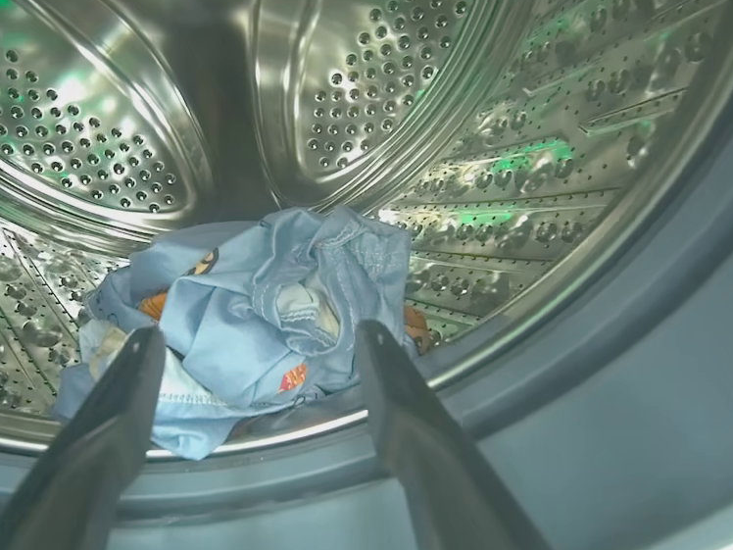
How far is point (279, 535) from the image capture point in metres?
0.18

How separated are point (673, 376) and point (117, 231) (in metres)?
0.44

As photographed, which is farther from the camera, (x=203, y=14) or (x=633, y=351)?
(x=203, y=14)

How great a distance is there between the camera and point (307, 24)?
369mm

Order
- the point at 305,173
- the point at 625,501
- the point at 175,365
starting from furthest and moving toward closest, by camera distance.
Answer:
1. the point at 305,173
2. the point at 175,365
3. the point at 625,501

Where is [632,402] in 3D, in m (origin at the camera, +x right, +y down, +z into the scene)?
(0.076, 0.037, 0.159)

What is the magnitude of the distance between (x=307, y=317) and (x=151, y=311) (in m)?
0.08

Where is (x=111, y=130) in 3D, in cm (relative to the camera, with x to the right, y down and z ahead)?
(-21.8, -12.4, 38.0)

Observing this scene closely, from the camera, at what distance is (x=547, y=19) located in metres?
0.36

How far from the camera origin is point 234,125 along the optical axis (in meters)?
0.40

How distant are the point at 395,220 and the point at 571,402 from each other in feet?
0.98

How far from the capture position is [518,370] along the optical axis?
0.637 ft

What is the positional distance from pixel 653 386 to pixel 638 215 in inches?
2.17

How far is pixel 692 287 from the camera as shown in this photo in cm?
15.2

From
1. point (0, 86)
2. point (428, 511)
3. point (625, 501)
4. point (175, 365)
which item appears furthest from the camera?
point (0, 86)

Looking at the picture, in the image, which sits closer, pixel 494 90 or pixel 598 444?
pixel 598 444

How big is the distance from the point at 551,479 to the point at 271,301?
4.77 inches

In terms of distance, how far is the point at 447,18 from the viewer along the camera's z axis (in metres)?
0.40

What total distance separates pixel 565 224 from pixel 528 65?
0.452 ft

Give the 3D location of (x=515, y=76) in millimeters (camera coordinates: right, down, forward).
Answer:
(114, -155, 396)

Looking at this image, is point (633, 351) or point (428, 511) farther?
point (633, 351)

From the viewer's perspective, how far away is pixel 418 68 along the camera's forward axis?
42.6cm

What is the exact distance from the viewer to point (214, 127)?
0.39 metres
